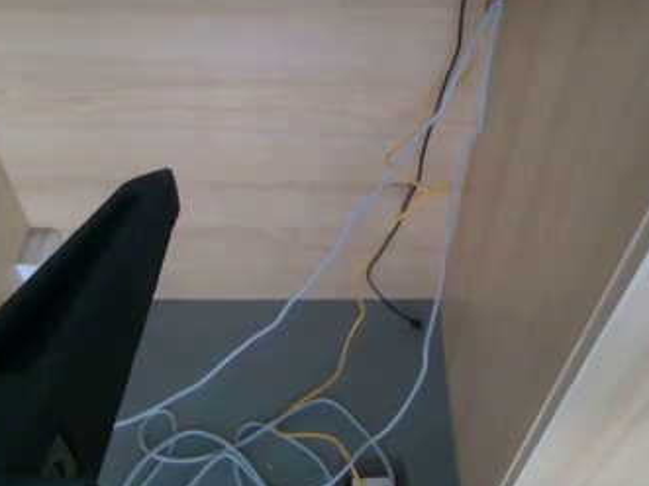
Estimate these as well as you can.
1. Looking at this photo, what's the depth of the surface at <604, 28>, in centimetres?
50.9 centimetres
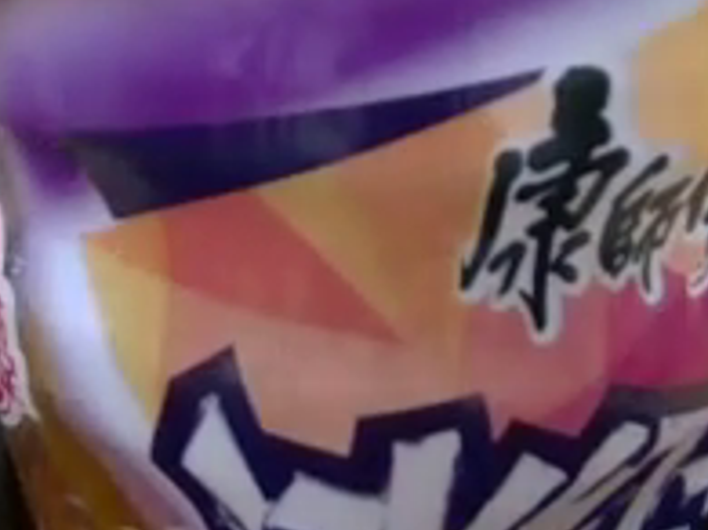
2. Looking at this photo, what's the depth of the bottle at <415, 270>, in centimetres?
6.6 centimetres
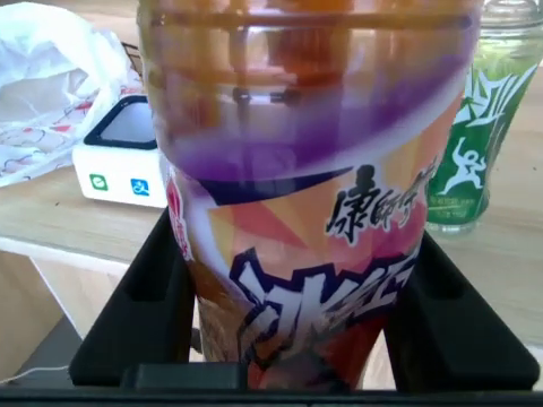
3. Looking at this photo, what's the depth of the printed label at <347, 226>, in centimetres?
7.1 centimetres
